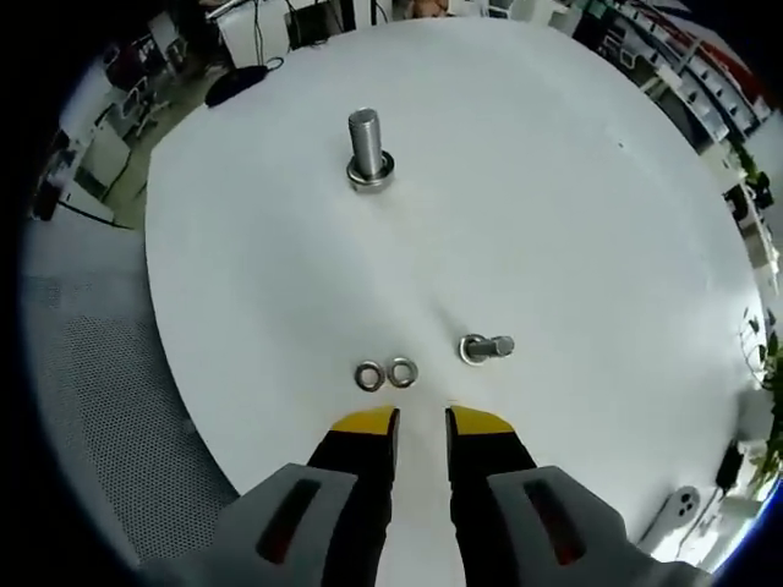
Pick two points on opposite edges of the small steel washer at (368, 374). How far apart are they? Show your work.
Real size ≈ 1.9 cm
Opposite edges: (358, 365), (380, 386)
Apparent size = sqrt((380 - 358)^2 + (386 - 365)^2) = 30 px
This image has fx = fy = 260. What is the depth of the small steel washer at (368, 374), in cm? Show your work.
Depth = focal length * real size / apparent size = 260 * 1.9 / 30 = 16.5 cm
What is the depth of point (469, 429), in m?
0.083
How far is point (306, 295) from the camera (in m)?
0.166
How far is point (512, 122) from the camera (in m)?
0.218
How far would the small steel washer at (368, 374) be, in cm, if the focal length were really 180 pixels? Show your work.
Depth = focal length * real size / apparent size = 180 * 1.9 / 30 = 11.4 cm
